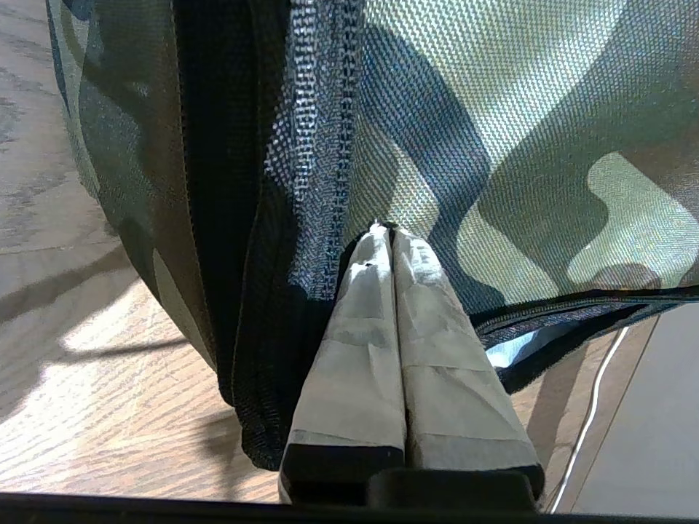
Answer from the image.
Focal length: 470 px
What's the distance to pixel x=18, y=214 from the camera position? [centimetres] Number only. 18.7
Please report the distance between the lens and pixel x=34, y=260. [centimetres] Number only. 19.8
Compute the depth of pixel x=474, y=233 in camera coordinates. [centimetres] Number only. 15.9
does pixel x=179, y=459 sit further than 40 cm away from the lens
(yes/no) no
Please determine how far apart pixel x=573, y=372 and pixel x=603, y=431 are. [centimetres] Number only. 24.6
From this vantage point, how far off is pixel x=570, y=479? [centimetres] Number only. 75.3
Compute the depth of pixel x=603, y=431 in camera coordinates. [centimetres] Number only. 72.7
